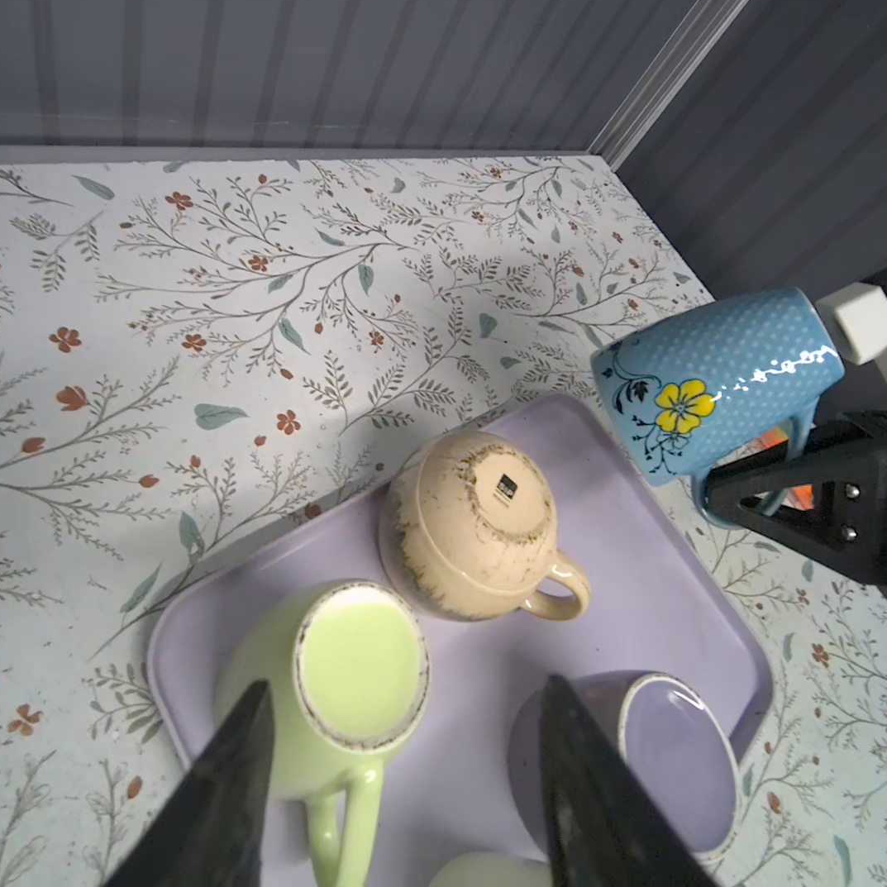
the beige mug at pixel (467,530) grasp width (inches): 3.9
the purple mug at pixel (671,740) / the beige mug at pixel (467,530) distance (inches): 5.4
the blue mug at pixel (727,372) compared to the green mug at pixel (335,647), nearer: green mug
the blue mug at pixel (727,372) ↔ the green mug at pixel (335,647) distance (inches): 8.7
